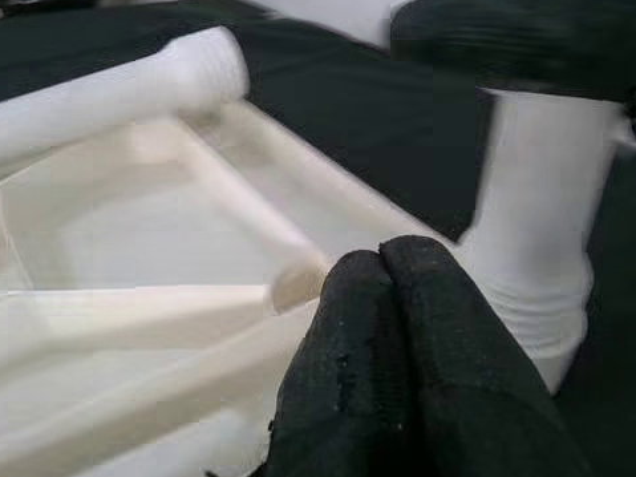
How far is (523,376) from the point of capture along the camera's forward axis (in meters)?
0.063

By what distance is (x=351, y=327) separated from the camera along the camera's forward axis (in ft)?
0.230

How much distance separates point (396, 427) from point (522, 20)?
9.9 cm

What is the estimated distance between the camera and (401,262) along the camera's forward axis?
84mm

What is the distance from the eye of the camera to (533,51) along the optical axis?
0.121 metres

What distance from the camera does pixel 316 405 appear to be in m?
0.063

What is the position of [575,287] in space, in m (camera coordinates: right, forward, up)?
(0.093, 0.192, -0.018)

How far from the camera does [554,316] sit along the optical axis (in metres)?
0.194

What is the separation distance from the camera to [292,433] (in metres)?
0.063

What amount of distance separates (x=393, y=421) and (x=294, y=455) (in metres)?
0.012

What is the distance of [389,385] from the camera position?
0.206 ft

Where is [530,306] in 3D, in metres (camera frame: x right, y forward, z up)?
(0.076, 0.192, -0.024)

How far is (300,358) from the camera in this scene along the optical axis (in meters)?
0.073

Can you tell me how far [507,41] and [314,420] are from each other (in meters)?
0.098

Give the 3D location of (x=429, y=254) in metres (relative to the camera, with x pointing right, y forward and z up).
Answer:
(0.018, 0.085, -0.003)

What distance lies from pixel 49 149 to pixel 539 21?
25.6 cm

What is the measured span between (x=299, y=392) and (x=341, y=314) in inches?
0.47
